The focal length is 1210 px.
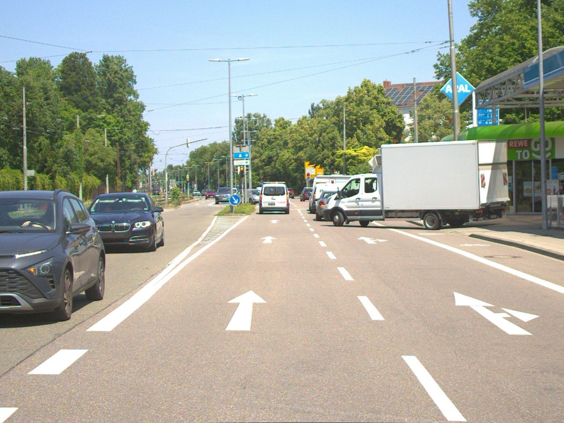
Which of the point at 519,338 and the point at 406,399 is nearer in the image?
the point at 406,399

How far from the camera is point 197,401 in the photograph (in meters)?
8.58

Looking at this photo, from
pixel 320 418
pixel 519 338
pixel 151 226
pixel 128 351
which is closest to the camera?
pixel 320 418

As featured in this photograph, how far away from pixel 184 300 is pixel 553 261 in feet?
37.4

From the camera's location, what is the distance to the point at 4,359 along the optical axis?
10510 millimetres

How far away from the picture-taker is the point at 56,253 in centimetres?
1323

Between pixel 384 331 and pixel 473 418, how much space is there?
4.73 metres

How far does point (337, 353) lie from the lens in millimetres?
10978

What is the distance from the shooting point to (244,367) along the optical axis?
32.9 ft

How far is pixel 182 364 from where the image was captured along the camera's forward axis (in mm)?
10171

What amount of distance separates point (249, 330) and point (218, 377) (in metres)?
3.20

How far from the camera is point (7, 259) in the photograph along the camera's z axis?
1297 centimetres

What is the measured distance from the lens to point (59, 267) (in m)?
13.2

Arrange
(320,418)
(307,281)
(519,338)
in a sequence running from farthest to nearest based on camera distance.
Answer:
(307,281)
(519,338)
(320,418)

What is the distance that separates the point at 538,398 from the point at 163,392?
2.75 meters

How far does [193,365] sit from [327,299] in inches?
239

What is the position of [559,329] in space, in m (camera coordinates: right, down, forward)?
(3.04, 1.29, 13.22)

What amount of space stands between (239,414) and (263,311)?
6.67 meters

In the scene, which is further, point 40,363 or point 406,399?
point 40,363

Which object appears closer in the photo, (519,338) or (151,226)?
(519,338)

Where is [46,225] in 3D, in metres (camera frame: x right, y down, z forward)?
(-2.84, 0.17, 14.63)

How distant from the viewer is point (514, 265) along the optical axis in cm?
2378

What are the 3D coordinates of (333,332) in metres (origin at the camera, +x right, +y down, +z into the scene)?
(0.53, 1.25, 12.61)
